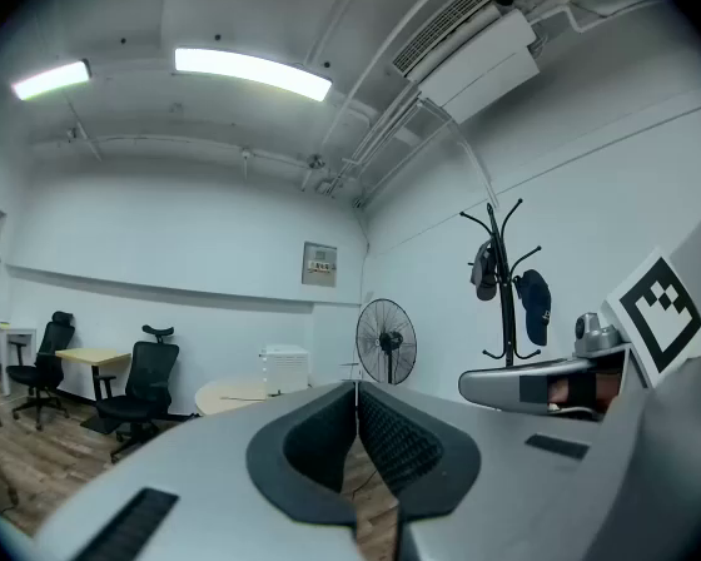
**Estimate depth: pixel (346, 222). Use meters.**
2.84 m

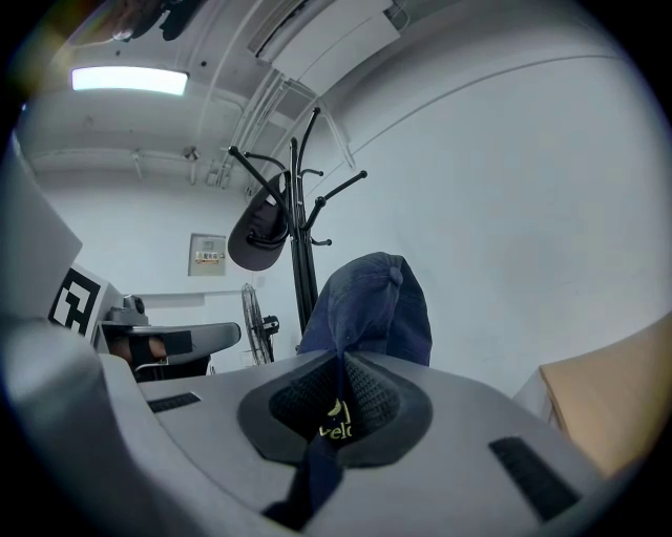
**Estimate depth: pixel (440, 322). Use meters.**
0.62 m

